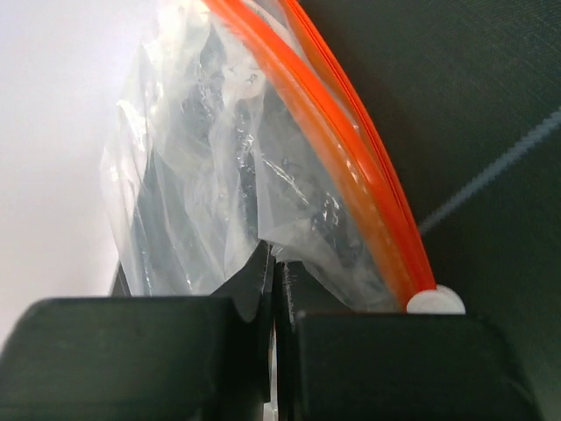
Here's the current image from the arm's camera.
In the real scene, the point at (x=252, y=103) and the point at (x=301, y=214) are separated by 2.4 inches, point to point.
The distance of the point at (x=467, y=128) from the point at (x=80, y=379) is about 4.4 inches.
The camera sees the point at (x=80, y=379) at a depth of 1.2 inches.
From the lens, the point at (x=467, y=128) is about 4.1 inches away.
